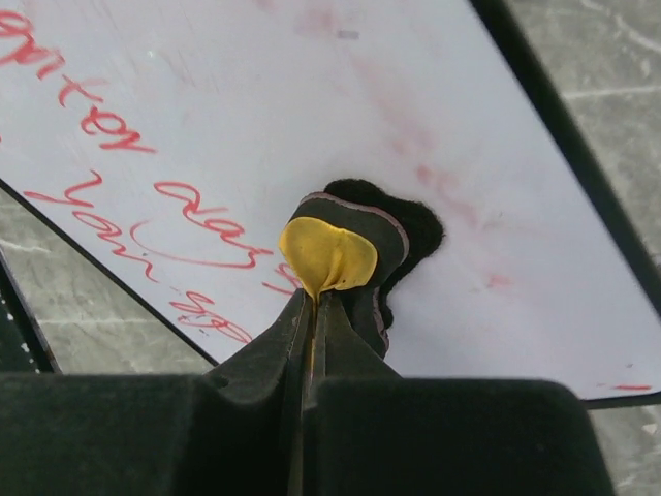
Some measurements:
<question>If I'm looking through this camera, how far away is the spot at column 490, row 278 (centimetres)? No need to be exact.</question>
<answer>14 centimetres</answer>
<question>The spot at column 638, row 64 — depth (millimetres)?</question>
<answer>250 millimetres</answer>
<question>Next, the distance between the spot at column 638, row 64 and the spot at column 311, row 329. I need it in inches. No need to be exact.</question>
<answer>10 inches</answer>
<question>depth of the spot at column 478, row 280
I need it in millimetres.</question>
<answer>145 millimetres</answer>
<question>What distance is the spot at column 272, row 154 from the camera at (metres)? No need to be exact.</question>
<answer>0.15 metres</answer>
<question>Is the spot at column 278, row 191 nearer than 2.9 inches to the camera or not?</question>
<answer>no</answer>
